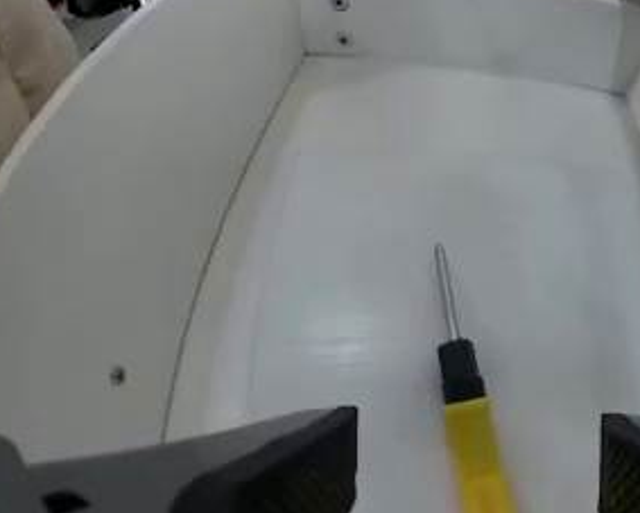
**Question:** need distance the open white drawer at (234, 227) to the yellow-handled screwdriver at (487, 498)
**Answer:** approximately 18.5 cm

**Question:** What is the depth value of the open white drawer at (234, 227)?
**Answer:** approximately 21.1 cm

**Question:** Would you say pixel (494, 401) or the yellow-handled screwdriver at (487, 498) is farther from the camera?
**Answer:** pixel (494, 401)

